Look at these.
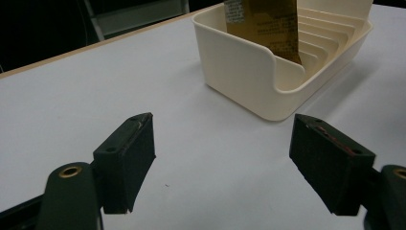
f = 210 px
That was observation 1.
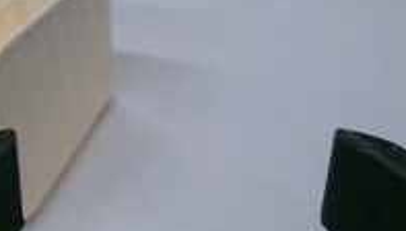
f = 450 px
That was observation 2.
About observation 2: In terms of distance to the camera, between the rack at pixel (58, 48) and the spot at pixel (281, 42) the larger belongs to the spot at pixel (281, 42).
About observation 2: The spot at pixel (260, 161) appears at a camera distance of 23.9 cm.
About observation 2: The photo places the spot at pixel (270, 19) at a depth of 35.7 cm.
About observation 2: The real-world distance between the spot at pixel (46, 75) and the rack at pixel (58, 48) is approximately 1.4 cm.
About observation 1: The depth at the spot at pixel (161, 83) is 31.2 cm.
